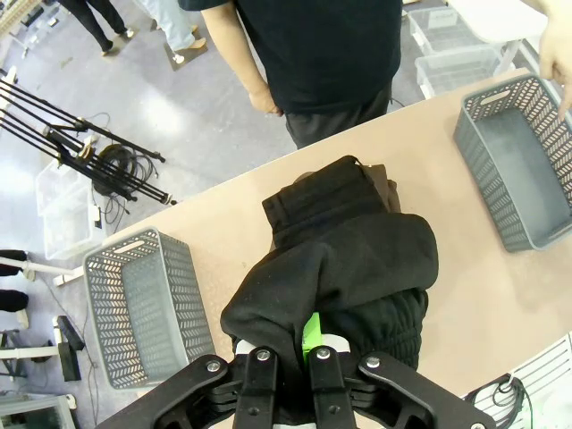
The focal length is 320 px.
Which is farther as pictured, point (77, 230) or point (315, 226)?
point (77, 230)

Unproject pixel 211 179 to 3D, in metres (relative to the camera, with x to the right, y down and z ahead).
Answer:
(-0.405, -0.201, 1.729)

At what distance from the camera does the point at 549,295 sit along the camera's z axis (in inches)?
19.02

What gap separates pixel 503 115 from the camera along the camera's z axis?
1.901 feet

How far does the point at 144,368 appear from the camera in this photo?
2.128ft

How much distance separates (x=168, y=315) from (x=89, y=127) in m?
1.046

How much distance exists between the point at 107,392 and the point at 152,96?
78.67 inches

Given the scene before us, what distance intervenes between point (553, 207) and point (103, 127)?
2526 mm

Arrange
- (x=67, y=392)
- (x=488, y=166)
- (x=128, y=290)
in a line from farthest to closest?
1. (x=67, y=392)
2. (x=128, y=290)
3. (x=488, y=166)

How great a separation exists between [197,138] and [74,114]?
1369 mm

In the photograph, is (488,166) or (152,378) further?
(152,378)

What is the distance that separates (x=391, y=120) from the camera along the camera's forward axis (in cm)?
64.4

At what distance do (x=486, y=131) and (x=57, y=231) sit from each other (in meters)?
2.440

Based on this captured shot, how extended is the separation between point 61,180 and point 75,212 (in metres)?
0.323

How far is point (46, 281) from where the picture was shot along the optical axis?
1.902 metres

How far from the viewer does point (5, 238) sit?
215.8cm

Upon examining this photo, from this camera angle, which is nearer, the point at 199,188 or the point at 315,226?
the point at 315,226

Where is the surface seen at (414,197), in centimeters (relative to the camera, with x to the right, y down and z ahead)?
(25.2, -3.5, 59.8)

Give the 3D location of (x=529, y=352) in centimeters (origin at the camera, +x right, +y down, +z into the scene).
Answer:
(48.6, 27.2, 46.9)

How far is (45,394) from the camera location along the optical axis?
5.674 ft

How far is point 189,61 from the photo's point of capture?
199.9 cm

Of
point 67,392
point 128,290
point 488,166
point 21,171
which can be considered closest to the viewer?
point 488,166

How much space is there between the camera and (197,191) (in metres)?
1.731
